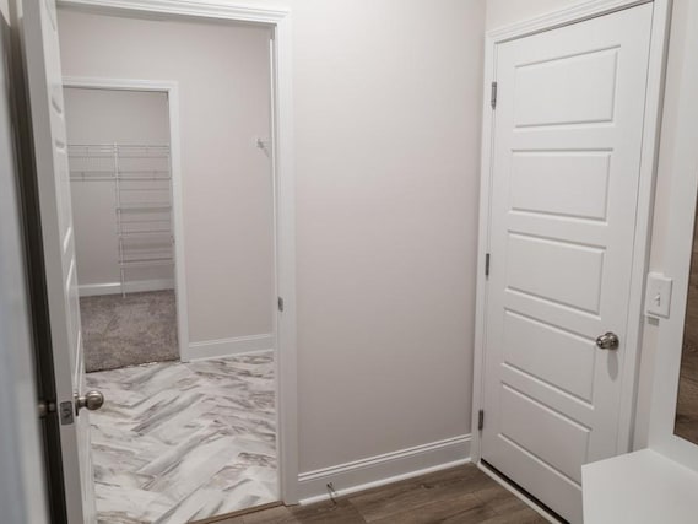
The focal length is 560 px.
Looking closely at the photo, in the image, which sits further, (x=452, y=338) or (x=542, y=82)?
(x=452, y=338)

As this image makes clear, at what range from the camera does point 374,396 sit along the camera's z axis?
2.78 m

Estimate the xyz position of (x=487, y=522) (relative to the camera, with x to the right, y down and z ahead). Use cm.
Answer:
(62, 116, 250)

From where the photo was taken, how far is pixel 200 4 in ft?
7.28

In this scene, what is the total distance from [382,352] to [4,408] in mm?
2337

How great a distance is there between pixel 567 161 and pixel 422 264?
2.75 feet

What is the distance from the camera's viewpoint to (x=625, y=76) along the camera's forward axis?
6.56ft

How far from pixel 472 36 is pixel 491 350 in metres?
1.53

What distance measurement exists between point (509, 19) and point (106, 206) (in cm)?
548

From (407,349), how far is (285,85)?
138 cm

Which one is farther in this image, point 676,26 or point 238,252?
point 238,252

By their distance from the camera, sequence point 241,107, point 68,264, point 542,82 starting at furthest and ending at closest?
1. point 241,107
2. point 542,82
3. point 68,264

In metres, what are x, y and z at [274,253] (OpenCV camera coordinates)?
(-0.34, -0.04, 2.58)

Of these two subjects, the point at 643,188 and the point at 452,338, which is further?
the point at 452,338

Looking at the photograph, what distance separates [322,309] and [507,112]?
1245 mm

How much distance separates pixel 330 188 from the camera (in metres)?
2.53

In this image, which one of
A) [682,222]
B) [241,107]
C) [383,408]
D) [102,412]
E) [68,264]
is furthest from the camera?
[241,107]

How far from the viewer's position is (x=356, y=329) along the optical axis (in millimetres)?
2690

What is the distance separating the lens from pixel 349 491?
2.76m

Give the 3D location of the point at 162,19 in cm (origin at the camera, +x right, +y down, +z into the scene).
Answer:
(-73, -95, 223)

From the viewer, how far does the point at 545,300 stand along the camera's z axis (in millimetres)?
2454

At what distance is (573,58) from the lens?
221cm

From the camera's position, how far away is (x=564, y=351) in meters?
2.36
